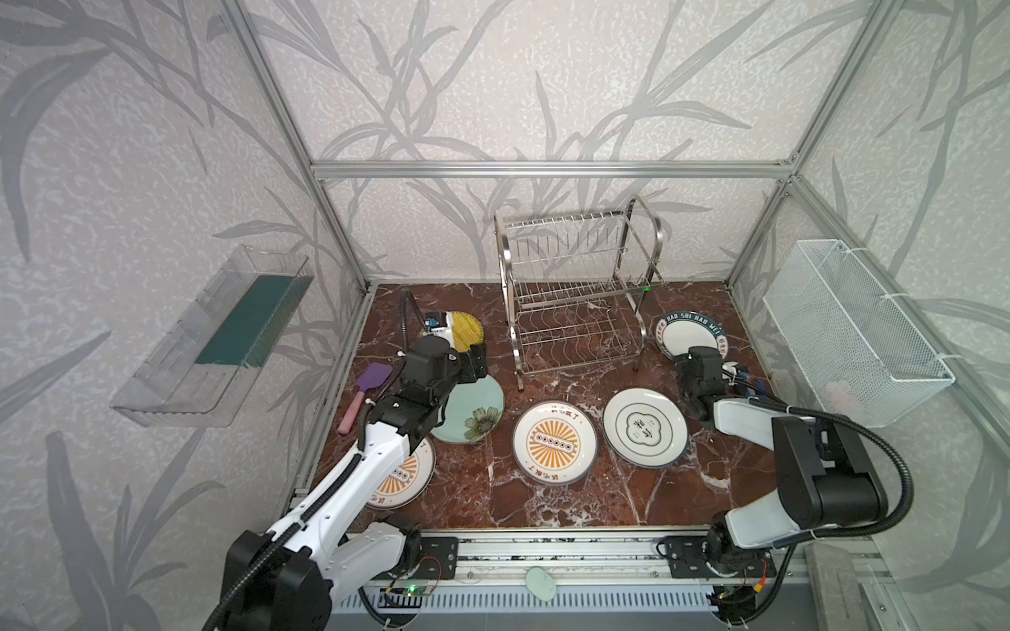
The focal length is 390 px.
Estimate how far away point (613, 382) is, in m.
1.01
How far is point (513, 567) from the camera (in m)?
0.74
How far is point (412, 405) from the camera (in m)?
0.59
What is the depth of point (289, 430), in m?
0.92
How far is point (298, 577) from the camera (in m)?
0.38
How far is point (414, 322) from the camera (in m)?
1.14
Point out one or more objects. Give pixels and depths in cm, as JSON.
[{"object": "white plate black quatrefoil", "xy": [646, 428], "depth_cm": 92.8}, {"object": "stainless steel dish rack", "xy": [573, 296], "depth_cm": 76.2}, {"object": "pale green oval puck", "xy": [537, 579], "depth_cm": 71.4}]
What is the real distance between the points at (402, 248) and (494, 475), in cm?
71.8
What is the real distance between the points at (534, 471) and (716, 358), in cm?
44.9
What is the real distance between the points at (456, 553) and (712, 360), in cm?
62.0
